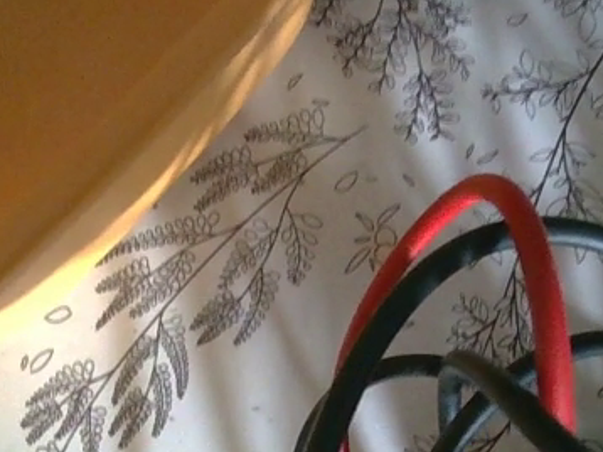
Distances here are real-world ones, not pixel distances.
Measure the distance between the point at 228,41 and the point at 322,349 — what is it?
0.242 feet

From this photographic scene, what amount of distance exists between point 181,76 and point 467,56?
0.314 ft

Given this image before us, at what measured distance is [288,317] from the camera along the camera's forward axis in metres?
0.143

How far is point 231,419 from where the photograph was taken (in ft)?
0.447

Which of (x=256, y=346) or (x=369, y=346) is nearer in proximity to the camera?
(x=369, y=346)

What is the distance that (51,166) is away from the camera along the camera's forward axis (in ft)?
0.476

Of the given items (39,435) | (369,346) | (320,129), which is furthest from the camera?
(320,129)

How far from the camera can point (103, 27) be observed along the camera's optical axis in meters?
0.154

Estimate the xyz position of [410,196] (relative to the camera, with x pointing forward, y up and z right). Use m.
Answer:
(0.153, 0.007, 0.025)

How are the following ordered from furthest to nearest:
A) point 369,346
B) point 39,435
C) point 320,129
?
point 320,129 → point 39,435 → point 369,346

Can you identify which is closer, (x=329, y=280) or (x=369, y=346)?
(x=369, y=346)

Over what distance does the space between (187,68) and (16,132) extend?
7.4cm

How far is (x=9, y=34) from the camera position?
0.152 m

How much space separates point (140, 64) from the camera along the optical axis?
153 millimetres

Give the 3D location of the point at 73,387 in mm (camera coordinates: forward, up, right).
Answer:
(135, -34, -48)

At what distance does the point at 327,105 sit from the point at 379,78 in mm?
15

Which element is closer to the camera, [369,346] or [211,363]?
[369,346]

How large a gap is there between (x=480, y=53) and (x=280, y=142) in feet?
0.179

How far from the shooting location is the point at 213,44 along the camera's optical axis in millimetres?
91

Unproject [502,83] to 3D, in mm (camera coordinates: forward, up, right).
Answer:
(163, 34, 48)

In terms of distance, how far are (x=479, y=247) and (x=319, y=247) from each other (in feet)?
0.250

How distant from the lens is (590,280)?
0.151 meters

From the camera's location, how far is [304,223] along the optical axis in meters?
0.149
